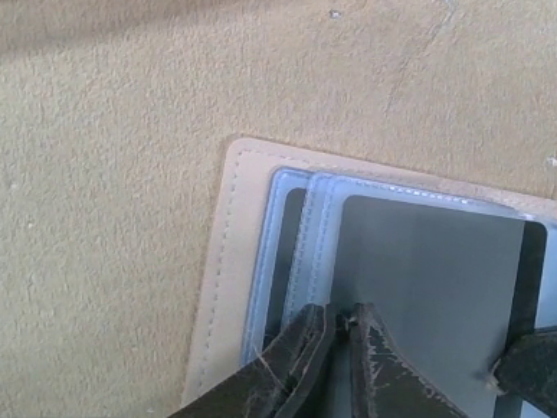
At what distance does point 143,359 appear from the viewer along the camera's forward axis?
152mm

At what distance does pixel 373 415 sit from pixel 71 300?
89 millimetres

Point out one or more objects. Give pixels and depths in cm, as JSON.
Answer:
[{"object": "desk", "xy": [12, 150], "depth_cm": 14.0}]

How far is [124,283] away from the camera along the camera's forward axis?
0.15 metres

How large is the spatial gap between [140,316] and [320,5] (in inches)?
3.41

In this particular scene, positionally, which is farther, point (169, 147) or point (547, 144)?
point (547, 144)

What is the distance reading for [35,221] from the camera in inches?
5.62

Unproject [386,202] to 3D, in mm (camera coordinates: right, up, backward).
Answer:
(28, 2, -158)

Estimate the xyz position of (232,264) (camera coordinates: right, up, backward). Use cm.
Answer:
(-1.1, -1.4, -15.5)

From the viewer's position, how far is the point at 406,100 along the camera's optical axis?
16.2cm

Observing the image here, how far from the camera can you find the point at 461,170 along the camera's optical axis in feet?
0.55

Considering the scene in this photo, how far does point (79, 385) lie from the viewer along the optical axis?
0.15 m

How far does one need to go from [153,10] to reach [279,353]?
8.3 centimetres

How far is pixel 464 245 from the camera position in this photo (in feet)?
0.53

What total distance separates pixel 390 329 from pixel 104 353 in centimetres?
7.0

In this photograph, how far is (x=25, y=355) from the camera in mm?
145

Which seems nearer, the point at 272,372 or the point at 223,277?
the point at 272,372
